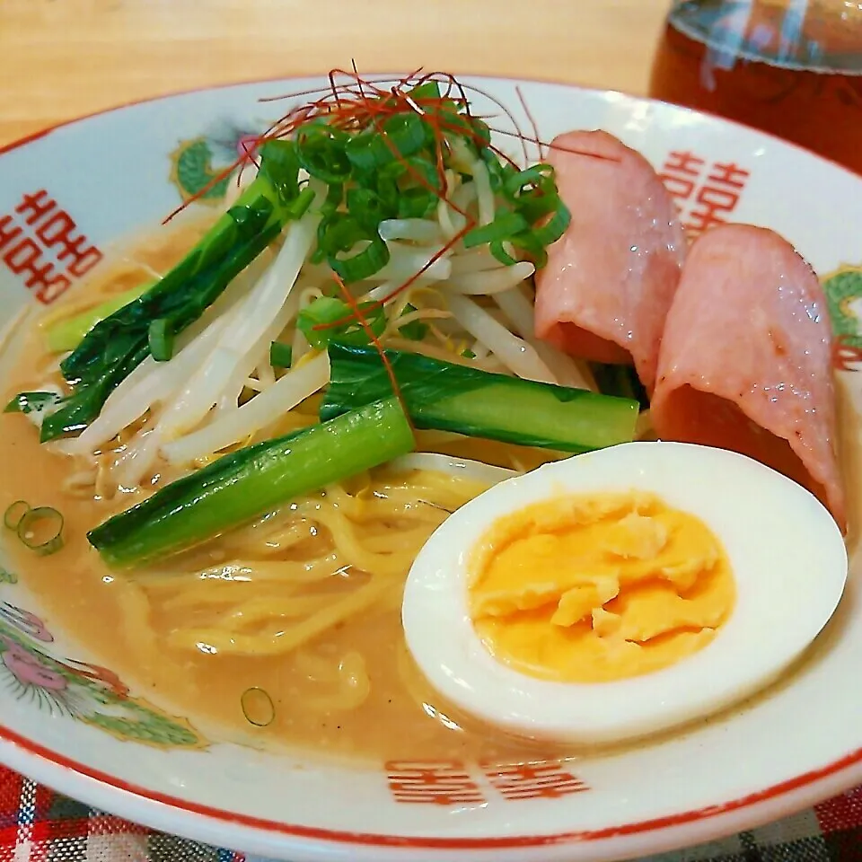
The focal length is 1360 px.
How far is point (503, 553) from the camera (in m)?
0.173
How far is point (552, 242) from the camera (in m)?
0.203
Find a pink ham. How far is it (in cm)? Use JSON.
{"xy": [751, 359], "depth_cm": 18.5}
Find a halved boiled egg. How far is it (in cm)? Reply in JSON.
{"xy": [621, 593], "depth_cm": 16.7}
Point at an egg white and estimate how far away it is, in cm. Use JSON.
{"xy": [686, 690], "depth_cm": 15.9}
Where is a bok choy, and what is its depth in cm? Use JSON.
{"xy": [254, 483], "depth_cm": 18.9}
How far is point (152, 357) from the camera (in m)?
0.206
